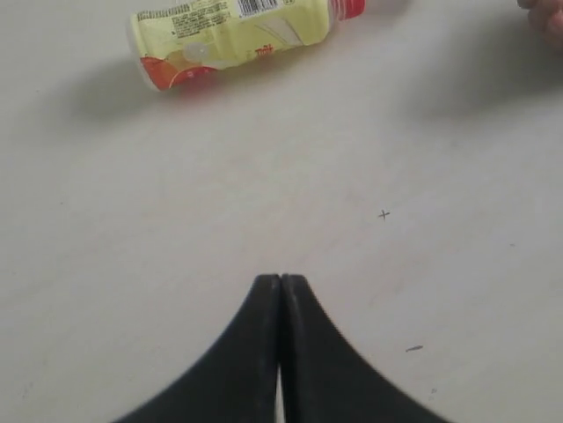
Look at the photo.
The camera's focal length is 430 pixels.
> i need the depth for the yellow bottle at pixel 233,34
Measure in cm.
34.9 centimetres
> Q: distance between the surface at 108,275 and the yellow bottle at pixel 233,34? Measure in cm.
22.3 centimetres
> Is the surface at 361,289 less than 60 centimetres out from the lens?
Yes
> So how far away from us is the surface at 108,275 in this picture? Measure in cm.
36.5 centimetres
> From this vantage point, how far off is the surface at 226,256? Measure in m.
0.363 metres
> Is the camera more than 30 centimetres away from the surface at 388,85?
Yes
